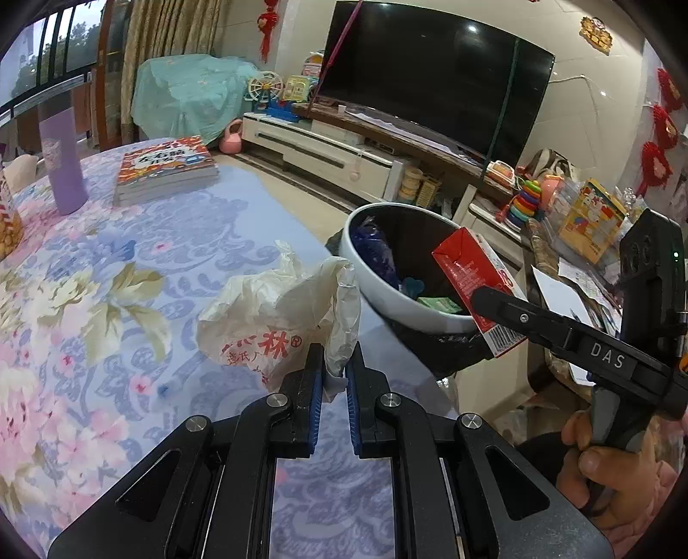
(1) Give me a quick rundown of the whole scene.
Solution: A living room with a floral-covered table in front and a big dark TV on a low cabinet behind it. The near gripper has a crumpled white bag with red print, while a second hand-held gripper on the right has a red and white box at a bin. Books, toys and red hanging decorations are around the room.
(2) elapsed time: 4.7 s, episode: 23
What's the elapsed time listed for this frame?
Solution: The elapsed time is 4.7 s.
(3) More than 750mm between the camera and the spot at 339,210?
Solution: yes
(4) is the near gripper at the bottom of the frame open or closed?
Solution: Nearly closed, pinching something
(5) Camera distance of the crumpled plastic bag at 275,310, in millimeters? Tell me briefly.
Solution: Approximately 116mm.
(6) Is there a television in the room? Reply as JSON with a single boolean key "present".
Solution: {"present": true}
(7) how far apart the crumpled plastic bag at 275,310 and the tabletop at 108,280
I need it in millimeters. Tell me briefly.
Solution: My estimate is 204mm.
